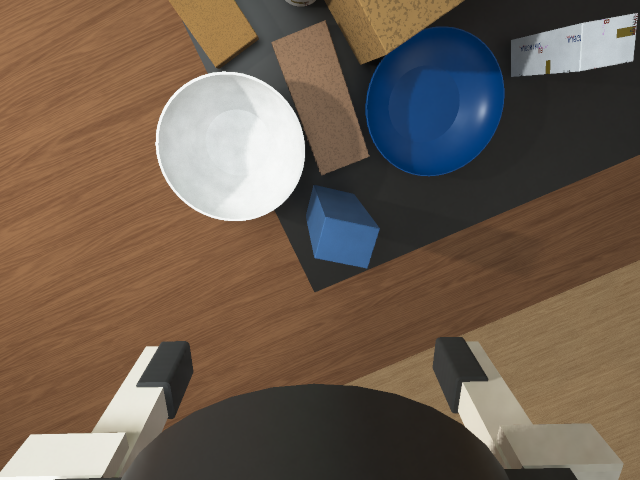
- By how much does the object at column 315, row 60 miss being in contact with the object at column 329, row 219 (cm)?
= 2
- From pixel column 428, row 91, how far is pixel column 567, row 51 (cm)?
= 14
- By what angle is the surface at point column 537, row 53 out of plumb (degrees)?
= 0
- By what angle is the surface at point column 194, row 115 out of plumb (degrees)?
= 32
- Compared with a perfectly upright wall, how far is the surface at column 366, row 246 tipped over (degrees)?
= 90
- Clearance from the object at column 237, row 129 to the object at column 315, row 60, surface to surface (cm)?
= 2
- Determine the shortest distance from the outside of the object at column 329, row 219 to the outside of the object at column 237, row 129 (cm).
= 3
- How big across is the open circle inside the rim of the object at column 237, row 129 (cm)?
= 14
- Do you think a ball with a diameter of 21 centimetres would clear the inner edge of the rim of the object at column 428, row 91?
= No
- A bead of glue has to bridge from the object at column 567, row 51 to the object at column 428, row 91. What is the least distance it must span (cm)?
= 3
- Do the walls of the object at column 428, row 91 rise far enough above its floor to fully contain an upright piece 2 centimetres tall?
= Yes
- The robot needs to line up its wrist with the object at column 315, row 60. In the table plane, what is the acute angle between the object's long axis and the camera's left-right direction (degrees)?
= 69
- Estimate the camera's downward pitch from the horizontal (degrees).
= 69
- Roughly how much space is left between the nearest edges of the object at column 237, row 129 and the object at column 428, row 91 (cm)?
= 8
